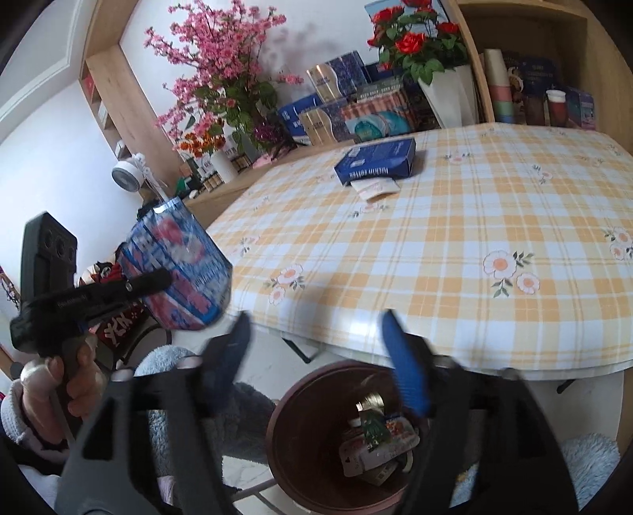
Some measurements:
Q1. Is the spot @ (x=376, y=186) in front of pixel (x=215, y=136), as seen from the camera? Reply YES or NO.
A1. YES

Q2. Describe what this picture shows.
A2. Hand-held grippers are being used around a table with a yellow checked cloth, with a blue package held at the left, a brown bin below and flowers and boxes behind.

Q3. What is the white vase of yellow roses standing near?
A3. The roses are red, not yellow; they stand near stacked boxes

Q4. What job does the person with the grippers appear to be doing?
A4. Clearing rubbish off the table

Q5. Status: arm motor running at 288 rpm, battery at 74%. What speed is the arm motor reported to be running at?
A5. 288 rpm

